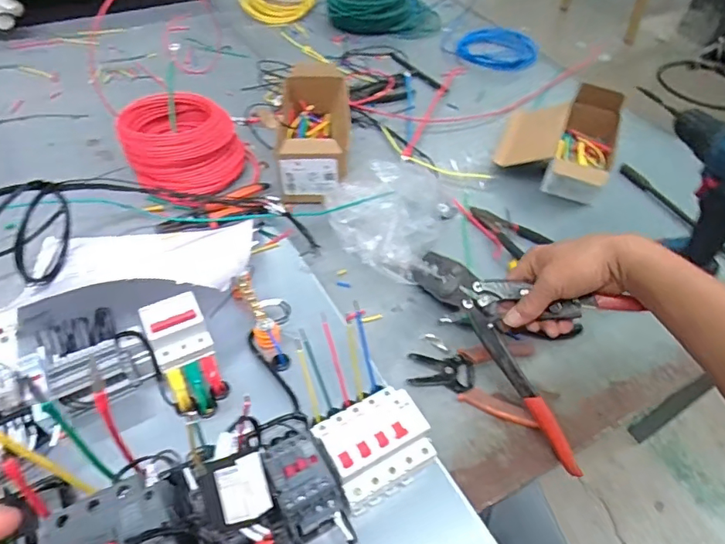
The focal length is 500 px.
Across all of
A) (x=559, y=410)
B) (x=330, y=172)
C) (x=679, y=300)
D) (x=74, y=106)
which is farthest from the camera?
(x=74, y=106)

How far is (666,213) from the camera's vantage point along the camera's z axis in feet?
2.486

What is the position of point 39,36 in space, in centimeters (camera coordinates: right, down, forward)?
(-70.3, -51.2, 107.7)

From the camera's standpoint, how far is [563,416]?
0.547 metres

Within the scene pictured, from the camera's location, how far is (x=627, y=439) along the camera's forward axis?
116.2cm

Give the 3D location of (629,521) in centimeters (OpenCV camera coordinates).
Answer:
(57.1, 53.3, 105.9)

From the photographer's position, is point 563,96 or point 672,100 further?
point 672,100

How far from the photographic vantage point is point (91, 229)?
2.204 feet

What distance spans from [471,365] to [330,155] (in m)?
0.344

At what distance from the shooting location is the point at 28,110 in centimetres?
86.2

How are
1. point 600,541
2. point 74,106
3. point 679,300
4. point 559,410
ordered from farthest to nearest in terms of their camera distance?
point 600,541
point 74,106
point 559,410
point 679,300

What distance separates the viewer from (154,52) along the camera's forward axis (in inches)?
40.05

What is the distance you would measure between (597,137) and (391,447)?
66.1 centimetres

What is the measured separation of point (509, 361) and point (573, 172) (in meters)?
0.370

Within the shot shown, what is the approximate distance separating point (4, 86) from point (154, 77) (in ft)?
0.881

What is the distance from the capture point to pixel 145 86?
953 mm

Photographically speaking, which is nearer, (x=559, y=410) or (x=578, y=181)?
(x=559, y=410)

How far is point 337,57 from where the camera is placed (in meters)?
1.046

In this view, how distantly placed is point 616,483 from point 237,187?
3.369 feet

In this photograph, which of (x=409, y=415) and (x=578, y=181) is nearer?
(x=409, y=415)

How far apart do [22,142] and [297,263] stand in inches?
21.15

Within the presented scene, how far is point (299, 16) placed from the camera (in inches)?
45.48

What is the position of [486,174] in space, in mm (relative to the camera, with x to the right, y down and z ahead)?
(204, -161, 816)
